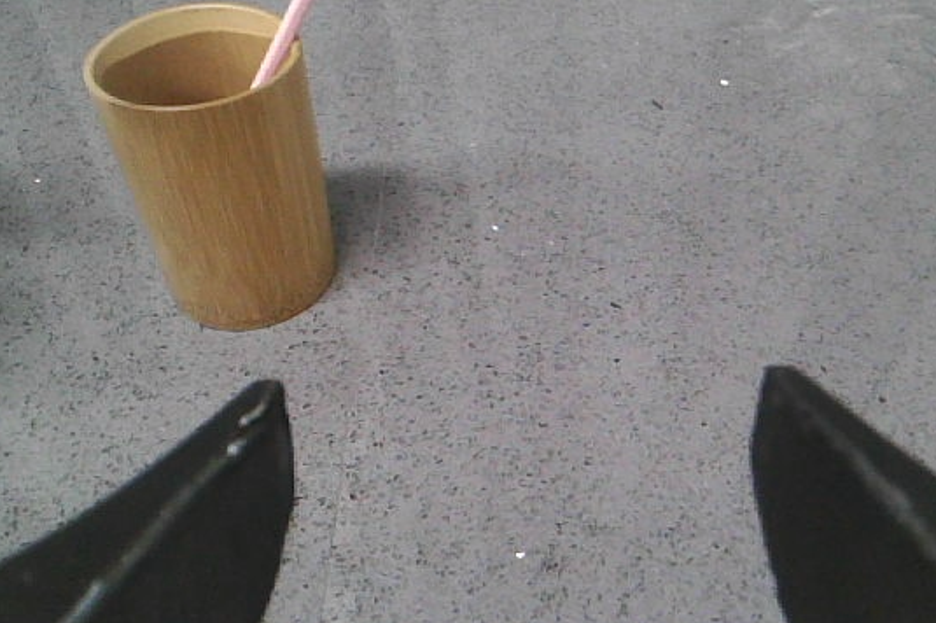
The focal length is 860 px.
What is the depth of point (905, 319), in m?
0.42
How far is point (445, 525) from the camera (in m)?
0.34
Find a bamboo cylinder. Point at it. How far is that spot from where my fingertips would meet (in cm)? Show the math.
Where the fingertips would meet: at (542, 438), depth ~ 11.7 cm
Bamboo cylinder: at (217, 156), depth ~ 33.3 cm
Ahead = object depth - fingertip depth = 33.3 - 11.7 = 21.6 cm
Right of the fingertips ~ -12.0 cm
Down from the fingertips ~ -4.9 cm
Distance = sqrt(ahead**2 + right**2 + down**2) = sqrt(21.6**2 + (-12.0)**2 + (-4.9)**2) = 25.2 cm
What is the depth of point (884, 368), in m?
0.40
